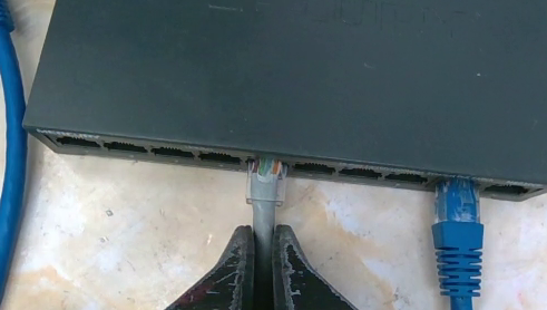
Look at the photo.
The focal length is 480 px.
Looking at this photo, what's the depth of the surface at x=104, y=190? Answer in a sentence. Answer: The camera sees the surface at x=104, y=190 at a depth of 157 millimetres.
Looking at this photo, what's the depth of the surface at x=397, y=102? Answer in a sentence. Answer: The camera sees the surface at x=397, y=102 at a depth of 143 millimetres.
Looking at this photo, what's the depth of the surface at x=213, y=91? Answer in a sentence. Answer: The camera sees the surface at x=213, y=91 at a depth of 140 millimetres.
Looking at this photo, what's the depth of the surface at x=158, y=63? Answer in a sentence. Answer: The camera sees the surface at x=158, y=63 at a depth of 142 millimetres.
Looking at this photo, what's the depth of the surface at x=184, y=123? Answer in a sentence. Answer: The camera sees the surface at x=184, y=123 at a depth of 137 millimetres.
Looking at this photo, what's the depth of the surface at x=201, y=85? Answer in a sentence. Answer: The camera sees the surface at x=201, y=85 at a depth of 141 millimetres.
